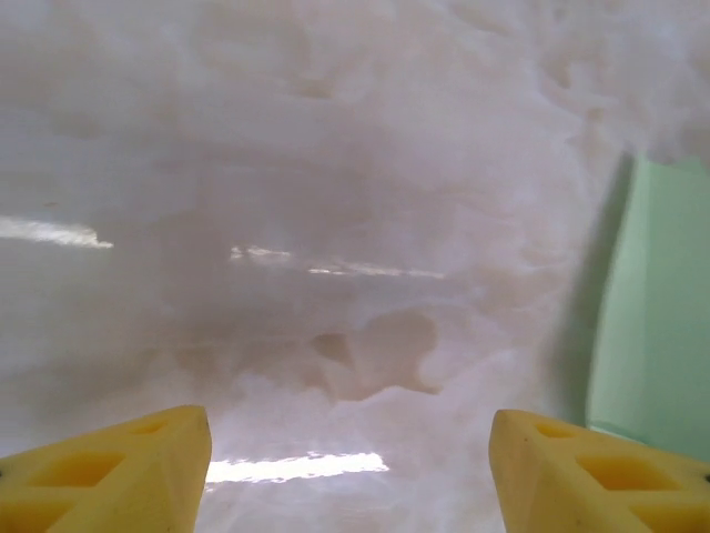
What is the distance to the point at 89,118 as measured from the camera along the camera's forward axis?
3.84 inches

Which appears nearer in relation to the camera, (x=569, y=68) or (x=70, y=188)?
(x=70, y=188)

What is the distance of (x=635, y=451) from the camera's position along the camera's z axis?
7.1 cm

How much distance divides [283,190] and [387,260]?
37mm

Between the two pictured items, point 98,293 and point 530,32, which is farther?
point 530,32

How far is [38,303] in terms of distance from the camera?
0.098 meters

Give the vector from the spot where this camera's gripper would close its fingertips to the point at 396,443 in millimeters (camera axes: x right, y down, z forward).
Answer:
(15, 20, 43)

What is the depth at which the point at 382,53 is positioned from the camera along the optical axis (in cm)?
12.1

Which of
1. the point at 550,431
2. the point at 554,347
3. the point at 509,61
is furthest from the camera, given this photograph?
the point at 554,347

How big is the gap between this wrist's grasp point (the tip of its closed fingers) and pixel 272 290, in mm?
43

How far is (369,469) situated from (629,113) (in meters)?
0.155

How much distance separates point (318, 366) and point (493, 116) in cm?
9.4

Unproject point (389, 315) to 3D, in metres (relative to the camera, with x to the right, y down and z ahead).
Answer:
(0.013, 0.014, 0.132)

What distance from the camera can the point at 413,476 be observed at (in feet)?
0.461

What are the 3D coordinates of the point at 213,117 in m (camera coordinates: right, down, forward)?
(-0.033, -0.038, 0.107)

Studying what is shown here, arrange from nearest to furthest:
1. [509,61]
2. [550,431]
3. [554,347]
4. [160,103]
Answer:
[550,431]
[160,103]
[509,61]
[554,347]

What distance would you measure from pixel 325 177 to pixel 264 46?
36 millimetres

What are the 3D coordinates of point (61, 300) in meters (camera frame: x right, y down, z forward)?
(-0.066, 0.007, 0.100)

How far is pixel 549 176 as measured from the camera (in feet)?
0.485

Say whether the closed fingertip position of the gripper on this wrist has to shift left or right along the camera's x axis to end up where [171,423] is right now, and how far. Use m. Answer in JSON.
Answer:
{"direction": "left", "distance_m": 0.034}

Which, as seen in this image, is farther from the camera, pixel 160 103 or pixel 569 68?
pixel 569 68

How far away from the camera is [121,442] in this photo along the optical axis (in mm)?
74

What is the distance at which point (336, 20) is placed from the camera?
0.115 m

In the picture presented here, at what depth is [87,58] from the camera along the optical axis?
0.315 ft

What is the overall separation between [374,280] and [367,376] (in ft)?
0.096

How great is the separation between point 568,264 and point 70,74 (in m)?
0.158

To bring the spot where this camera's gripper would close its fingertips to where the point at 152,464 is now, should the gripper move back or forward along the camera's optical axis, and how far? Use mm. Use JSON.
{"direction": "back", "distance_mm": 25}
